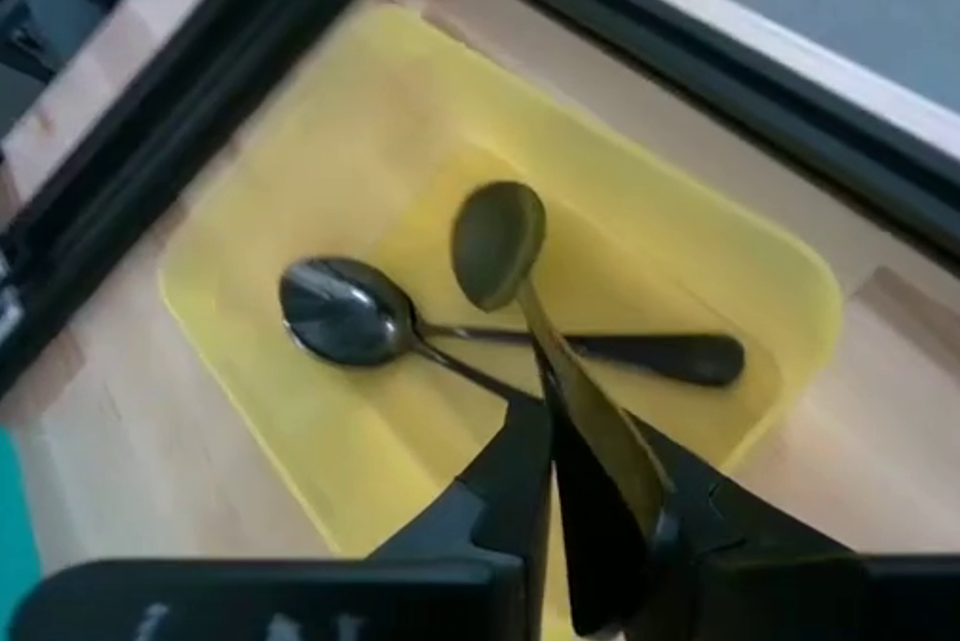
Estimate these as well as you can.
(1) Is this statement false or true: the dark glossy spoon at (356, 322) is not to the left of the handle at (692, 358)?
Solution: false
(2) Wedging a spacer between the handle at (692, 358) and the dark glossy spoon at (356, 322), should it be placed just right or left of the handle at (692, 358) in the image?
Solution: left
